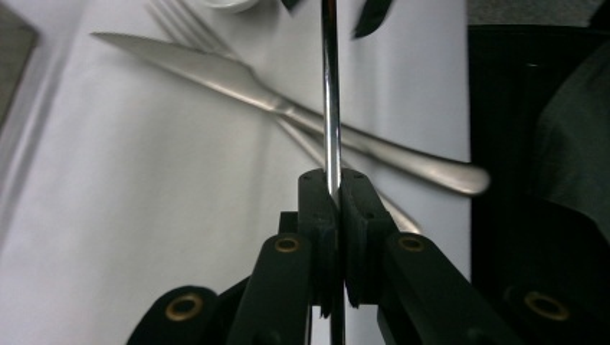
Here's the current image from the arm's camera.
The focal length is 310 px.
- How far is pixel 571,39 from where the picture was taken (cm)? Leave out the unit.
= 25.4
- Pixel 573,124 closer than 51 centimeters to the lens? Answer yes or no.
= yes
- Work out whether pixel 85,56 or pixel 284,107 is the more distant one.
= pixel 85,56
